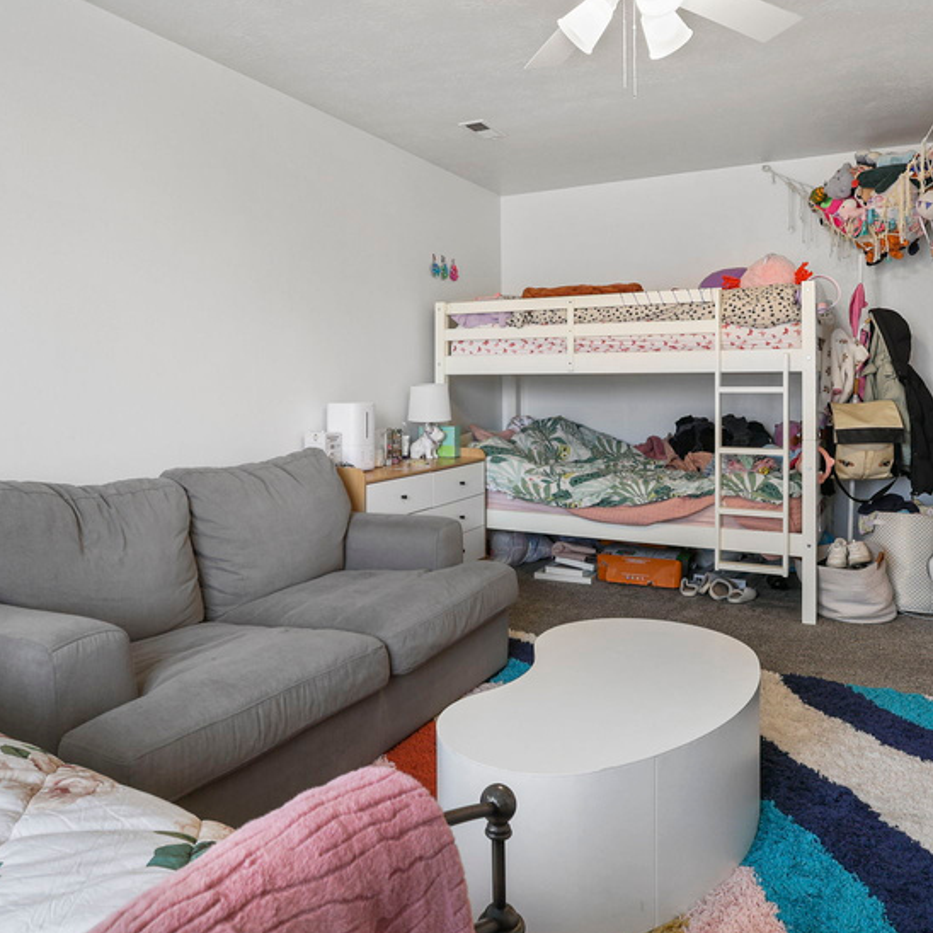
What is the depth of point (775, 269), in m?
4.10
